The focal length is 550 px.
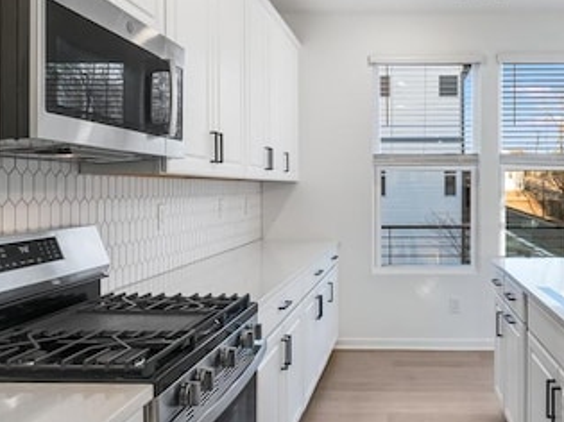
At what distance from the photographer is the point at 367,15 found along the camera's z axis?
4371 millimetres

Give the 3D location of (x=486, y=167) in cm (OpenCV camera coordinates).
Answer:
(164, -35, 422)

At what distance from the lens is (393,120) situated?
443 cm

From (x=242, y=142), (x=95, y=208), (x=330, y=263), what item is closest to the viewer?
(x=95, y=208)

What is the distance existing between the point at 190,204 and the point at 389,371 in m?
1.86

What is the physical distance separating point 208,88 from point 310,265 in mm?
1167

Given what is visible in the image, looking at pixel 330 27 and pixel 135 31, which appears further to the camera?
pixel 330 27

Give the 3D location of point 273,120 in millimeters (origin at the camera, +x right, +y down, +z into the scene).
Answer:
(-36, -566, 3536)

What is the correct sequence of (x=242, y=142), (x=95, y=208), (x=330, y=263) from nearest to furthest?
(x=95, y=208), (x=242, y=142), (x=330, y=263)

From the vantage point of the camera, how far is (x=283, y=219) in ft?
14.9

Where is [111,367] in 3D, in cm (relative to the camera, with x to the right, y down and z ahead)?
(-34, 33, 127)

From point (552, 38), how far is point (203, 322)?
3.82 meters

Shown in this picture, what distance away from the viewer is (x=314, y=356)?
3.25m

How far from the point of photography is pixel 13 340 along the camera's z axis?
152 cm

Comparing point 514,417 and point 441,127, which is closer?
point 514,417

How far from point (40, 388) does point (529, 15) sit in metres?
4.22

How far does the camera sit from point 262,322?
212 cm

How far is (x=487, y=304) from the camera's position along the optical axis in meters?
4.26

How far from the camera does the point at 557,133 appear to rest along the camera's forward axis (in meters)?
4.12

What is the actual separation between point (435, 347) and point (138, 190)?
9.27ft

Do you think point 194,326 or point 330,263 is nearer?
point 194,326

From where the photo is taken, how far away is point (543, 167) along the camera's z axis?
13.7 ft

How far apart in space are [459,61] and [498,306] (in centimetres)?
222
